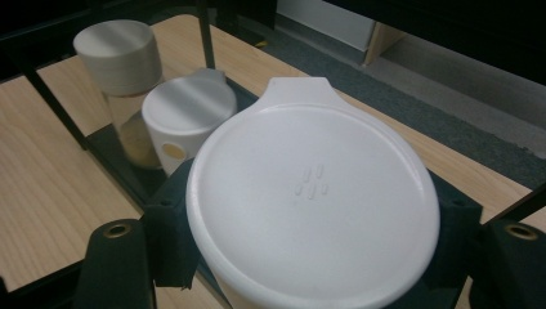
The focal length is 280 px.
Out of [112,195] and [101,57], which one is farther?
[112,195]

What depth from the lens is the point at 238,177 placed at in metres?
0.079

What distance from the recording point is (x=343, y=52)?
5.434 feet

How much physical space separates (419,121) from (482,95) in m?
0.462

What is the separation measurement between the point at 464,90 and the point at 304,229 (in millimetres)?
1820

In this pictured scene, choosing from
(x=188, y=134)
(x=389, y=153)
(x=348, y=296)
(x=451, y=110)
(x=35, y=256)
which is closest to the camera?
(x=348, y=296)

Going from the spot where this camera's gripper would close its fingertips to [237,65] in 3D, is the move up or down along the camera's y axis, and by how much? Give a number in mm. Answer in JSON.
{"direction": "up", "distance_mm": 170}

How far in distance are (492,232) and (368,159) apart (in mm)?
34

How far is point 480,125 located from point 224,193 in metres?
1.650

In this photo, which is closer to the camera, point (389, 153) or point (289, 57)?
point (389, 153)

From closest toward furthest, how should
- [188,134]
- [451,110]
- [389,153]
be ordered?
[389,153] < [188,134] < [451,110]

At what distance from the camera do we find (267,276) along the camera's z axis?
0.206 feet

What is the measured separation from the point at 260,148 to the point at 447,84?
1809 millimetres

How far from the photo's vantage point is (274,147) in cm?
8.5

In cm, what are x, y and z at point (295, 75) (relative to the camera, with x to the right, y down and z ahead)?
(3.9, -13.8, 48.7)

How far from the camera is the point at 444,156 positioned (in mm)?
373

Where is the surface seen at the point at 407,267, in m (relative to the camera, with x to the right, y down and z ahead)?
(0.031, 0.026, 0.065)

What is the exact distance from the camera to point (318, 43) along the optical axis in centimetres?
172.5

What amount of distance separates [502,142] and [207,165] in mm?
1624

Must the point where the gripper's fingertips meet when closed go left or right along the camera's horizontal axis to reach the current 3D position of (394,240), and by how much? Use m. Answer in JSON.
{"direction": "right", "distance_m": 0.021}

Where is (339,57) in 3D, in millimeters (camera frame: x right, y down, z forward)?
(401, -590, 1692)

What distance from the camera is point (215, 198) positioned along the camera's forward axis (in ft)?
0.244

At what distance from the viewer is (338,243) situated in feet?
0.223

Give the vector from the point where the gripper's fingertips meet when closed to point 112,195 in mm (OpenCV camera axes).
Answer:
(-194, 40, 211)

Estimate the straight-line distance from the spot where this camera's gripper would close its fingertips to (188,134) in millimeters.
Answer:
109

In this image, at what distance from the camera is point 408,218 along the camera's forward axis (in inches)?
2.84

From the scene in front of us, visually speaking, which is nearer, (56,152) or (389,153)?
(389,153)
